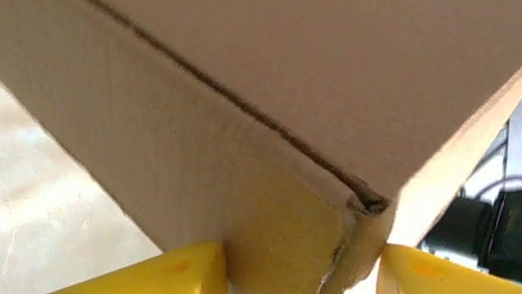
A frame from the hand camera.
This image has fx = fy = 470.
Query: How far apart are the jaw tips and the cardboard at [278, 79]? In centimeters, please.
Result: ~3.8 centimeters
